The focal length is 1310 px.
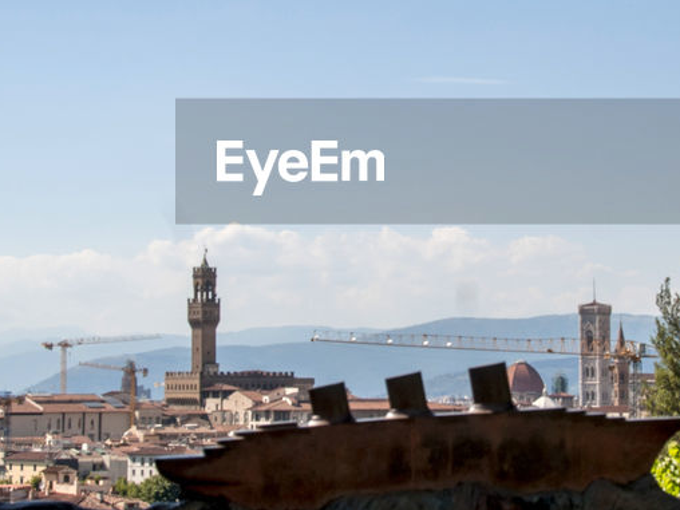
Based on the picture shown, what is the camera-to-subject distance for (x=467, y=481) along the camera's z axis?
4121mm

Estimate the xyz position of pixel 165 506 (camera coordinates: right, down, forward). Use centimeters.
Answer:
(-53, 76, 412)

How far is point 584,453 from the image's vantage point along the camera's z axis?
4.14m

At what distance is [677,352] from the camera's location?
79.1 feet

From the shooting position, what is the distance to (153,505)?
14.1ft

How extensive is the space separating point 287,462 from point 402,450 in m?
0.36

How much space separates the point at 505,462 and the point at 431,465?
0.76ft

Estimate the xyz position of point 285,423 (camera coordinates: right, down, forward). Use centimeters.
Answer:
(-17, 53, 422)

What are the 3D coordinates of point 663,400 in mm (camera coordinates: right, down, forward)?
(6040, 2723, 24393)

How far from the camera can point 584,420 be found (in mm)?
4137

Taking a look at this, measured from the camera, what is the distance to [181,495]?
4300mm

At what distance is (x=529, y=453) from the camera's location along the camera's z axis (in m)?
4.14

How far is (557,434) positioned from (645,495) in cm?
34

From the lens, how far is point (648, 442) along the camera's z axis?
4.17 m

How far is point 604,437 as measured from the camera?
4140 millimetres
